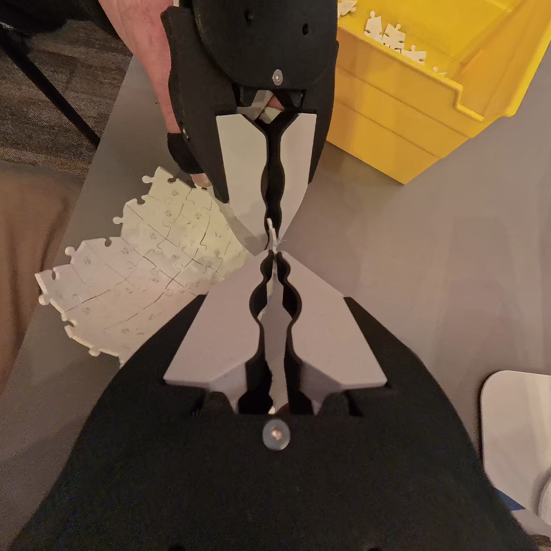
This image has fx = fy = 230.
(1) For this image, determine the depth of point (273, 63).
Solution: 0.104 meters.
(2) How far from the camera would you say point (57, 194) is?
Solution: 0.234 meters.
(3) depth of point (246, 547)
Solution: 0.036 meters.
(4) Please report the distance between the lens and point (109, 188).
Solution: 0.222 meters.
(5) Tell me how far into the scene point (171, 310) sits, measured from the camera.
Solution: 0.183 meters.
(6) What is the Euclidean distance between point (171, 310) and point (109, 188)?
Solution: 0.141 meters.
